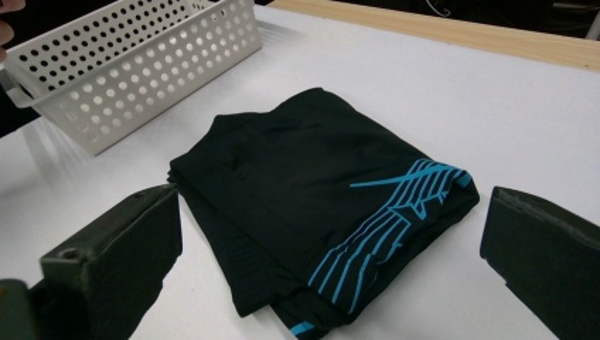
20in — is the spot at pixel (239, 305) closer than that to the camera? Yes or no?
yes
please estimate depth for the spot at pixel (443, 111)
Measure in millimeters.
around 286mm
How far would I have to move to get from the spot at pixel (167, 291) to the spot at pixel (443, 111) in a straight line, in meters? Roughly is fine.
around 0.28m
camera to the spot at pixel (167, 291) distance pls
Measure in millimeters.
around 224mm
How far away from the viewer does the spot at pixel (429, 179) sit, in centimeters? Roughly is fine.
around 20cm
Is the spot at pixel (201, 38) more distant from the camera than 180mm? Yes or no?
yes
